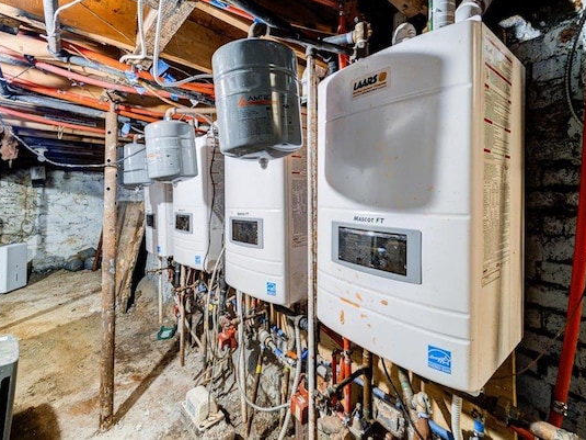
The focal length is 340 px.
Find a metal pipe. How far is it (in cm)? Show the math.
Position in the image: (110, 272)
Opposite edges: (103, 430), (112, 103)
Size in pixels = sqrt((112 - 103)^2 + (430 - 103)^2) = 327 px
Physical size ≈ 180.6 cm
Distance = focal length * physical size / size in pixels = 340 * 180.6 / 327 = 187.8 cm
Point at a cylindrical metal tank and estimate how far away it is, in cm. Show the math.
Position in the image: (257, 99)
Opposite edges: (249, 38), (265, 156)
Size in pixels = sqrt((265 - 249)^2 + (156 - 38)^2) = 119 px
Physical size ≈ 31.8 cm
Distance = focal length * physical size / size in pixels = 340 * 31.8 / 119 = 90.9 cm
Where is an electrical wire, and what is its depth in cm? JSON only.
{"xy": [573, 309], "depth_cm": 81.5}
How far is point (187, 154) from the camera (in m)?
1.667
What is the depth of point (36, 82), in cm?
177.7
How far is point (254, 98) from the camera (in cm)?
90.0
